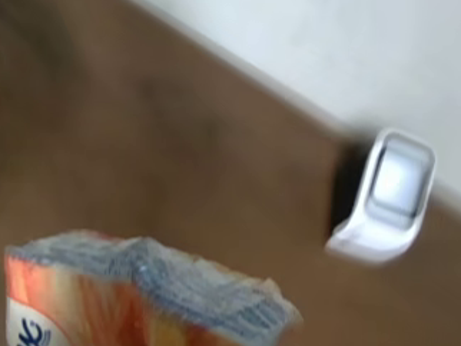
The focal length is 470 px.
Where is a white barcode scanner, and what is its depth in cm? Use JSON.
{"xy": [385, 169], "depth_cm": 51.4}
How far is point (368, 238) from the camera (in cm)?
52.7
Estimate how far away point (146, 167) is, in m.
0.496
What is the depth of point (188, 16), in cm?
55.8
